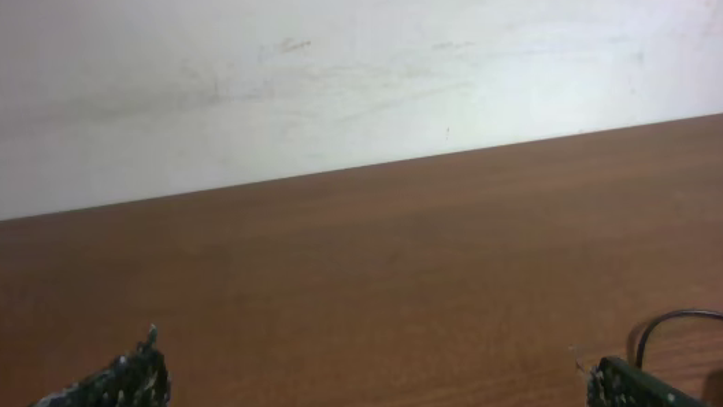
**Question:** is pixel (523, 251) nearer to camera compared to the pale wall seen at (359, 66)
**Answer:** Yes.

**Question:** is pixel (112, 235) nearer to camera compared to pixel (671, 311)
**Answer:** No.

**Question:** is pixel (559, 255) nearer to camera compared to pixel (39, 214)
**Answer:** Yes.

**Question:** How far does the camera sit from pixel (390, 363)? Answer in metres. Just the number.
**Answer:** 0.312

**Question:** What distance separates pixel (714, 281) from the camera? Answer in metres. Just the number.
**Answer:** 0.332

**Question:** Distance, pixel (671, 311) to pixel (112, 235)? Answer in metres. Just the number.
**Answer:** 0.585

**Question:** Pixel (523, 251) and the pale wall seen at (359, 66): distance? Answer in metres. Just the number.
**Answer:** 0.315

